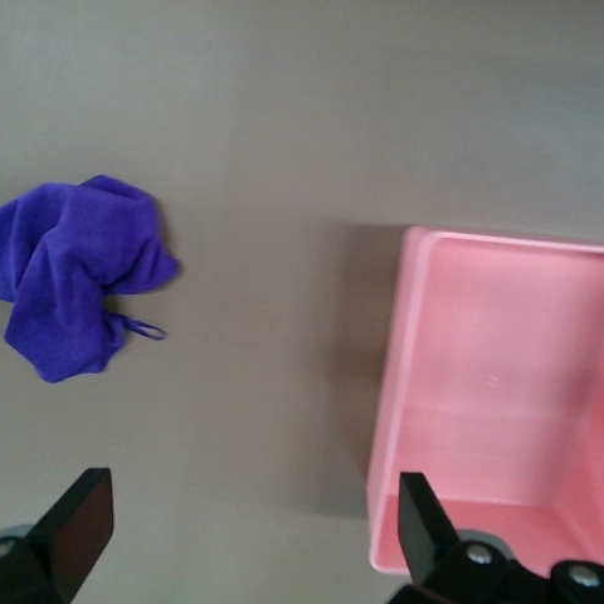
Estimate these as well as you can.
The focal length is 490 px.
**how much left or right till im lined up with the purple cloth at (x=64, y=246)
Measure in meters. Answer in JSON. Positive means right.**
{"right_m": -0.184}

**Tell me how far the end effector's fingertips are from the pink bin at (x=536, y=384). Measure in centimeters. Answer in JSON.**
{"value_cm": 42.3}

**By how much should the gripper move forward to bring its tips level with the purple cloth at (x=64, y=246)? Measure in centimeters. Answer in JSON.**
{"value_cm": 27.0}

